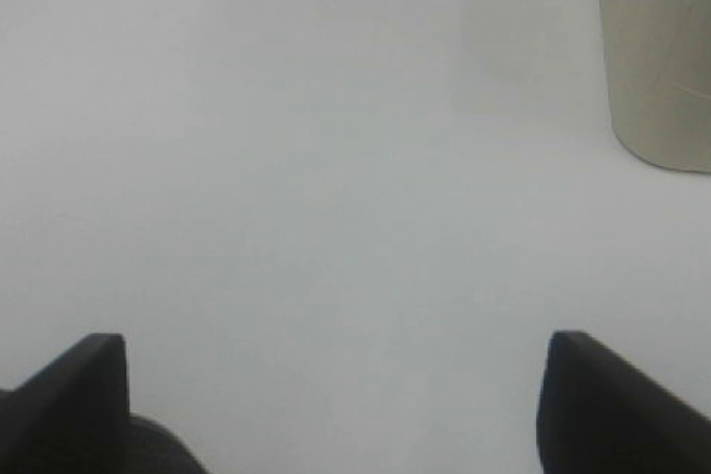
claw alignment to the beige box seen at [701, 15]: 15.7 centimetres right, 3.2 centimetres up
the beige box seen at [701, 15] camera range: 30.8 centimetres
